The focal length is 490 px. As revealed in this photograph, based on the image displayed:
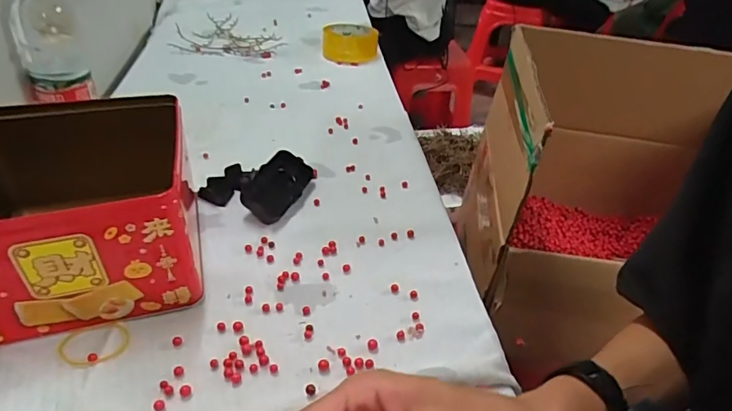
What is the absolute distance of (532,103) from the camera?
53.2 centimetres

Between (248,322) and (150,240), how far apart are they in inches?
4.26

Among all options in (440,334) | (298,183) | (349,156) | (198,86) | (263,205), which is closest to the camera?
(440,334)

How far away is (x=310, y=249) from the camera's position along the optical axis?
0.50 metres

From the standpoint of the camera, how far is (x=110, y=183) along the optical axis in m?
0.55

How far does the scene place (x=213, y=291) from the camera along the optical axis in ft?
1.46

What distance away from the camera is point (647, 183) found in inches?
32.92

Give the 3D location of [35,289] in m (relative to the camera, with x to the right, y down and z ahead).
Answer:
(-0.250, 0.063, 0.368)

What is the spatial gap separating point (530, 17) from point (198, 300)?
258.1 cm

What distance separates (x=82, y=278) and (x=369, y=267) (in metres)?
0.25

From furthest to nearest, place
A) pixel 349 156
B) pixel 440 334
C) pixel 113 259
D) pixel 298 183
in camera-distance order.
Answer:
pixel 349 156 → pixel 298 183 → pixel 440 334 → pixel 113 259

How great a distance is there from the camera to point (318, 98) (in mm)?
828

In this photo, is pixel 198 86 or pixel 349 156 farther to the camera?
pixel 198 86

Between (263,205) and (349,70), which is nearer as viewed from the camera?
(263,205)

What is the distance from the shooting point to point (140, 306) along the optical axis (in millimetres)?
411

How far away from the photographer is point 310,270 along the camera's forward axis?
0.48 metres

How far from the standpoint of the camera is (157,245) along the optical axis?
1.248 ft

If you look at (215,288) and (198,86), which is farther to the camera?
(198,86)

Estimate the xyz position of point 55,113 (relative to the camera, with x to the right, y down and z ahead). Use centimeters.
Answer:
(-30.3, -9.0, 47.4)

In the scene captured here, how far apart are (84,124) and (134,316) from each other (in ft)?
0.70

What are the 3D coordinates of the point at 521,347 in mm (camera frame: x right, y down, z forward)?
(193, 177, 604)

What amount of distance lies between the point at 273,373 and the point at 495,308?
30.5 centimetres
